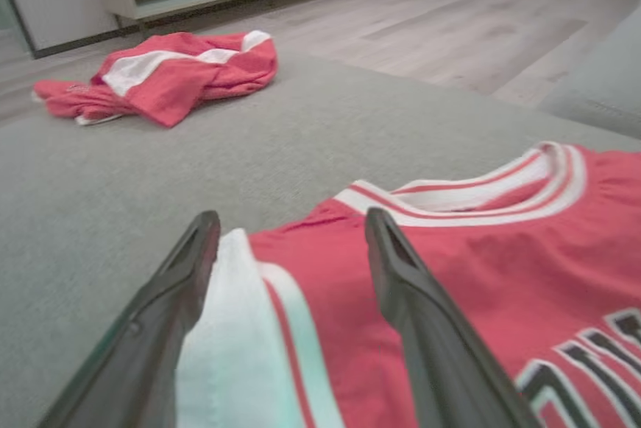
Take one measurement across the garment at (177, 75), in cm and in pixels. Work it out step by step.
Real size ≈ 23.2 cm
Endpoints: (72, 117), (271, 38)
Size in the image = √((271 - 72)² + (117 - 38)²) = 214 px
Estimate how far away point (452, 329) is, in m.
0.068
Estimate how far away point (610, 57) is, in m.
0.479
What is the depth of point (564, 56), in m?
1.379
